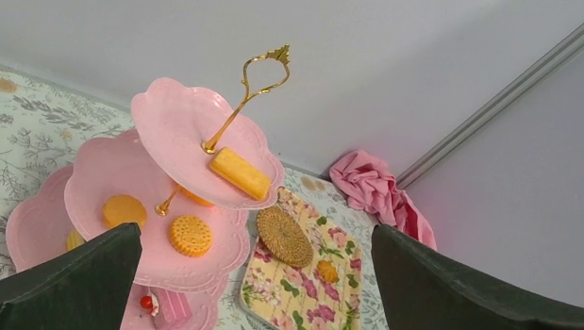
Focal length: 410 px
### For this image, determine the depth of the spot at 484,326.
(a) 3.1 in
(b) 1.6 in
a

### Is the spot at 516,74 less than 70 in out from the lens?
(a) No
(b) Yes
b

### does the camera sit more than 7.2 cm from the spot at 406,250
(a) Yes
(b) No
a

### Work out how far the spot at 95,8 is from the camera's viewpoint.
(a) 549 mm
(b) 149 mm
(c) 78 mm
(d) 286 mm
a

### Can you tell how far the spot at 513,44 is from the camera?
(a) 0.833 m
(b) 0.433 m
a

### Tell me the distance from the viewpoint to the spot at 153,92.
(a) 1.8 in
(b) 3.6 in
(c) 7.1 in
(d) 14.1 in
d

